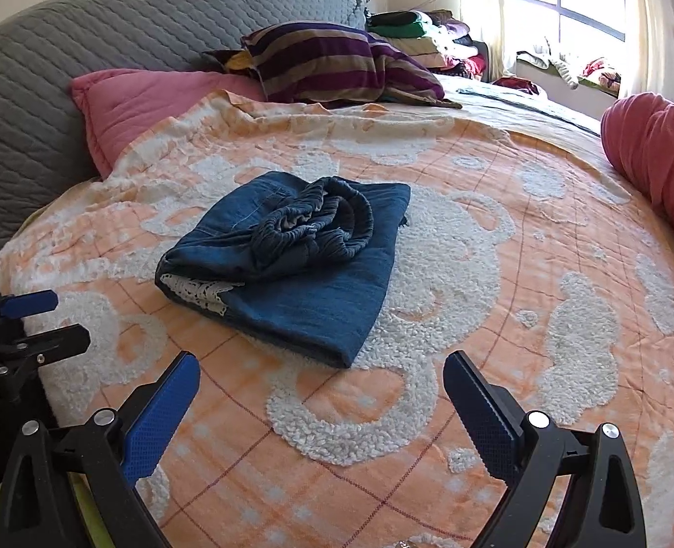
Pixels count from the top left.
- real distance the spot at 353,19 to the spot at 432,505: 188.4 centimetres
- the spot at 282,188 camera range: 30.1 centimetres
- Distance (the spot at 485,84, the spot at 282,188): 151.8 centimetres
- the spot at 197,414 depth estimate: 16.4 centimetres
